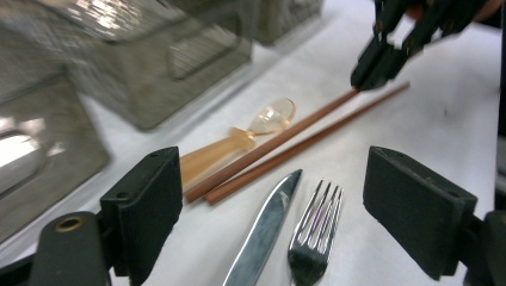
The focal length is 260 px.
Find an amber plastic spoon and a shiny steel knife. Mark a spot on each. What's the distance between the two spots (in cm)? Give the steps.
Amber plastic spoon: at (239, 143), depth ≈ 19.6 cm
Shiny steel knife: at (266, 229), depth ≈ 16.0 cm
Gap in the image plane ≈ 5.6 cm
Depth gap = 19.6 - 16.0 = 3.6 cm
Total distance = √(gap in the image plane² + depth gap²) = √(5.6² + 3.6²) = 6.7 cm
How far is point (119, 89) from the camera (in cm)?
17.9
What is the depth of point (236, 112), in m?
0.23
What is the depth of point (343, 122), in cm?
23.4
